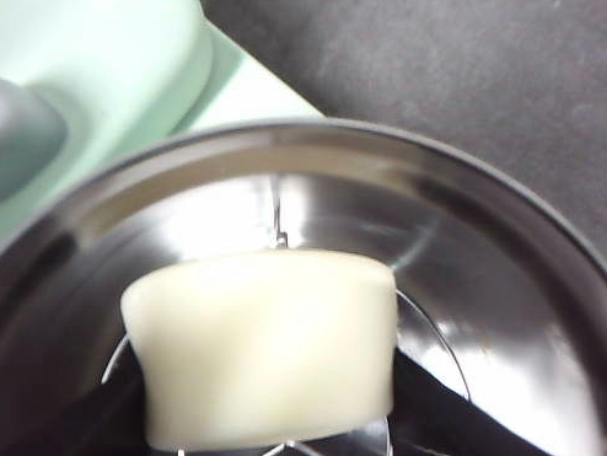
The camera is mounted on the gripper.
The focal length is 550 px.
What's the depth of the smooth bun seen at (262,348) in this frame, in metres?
Maybe 0.101 metres.
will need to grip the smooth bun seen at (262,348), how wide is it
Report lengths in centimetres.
About 3.5 centimetres across.
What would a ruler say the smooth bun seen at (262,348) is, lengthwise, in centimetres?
Roughly 5.1 centimetres at its longest.
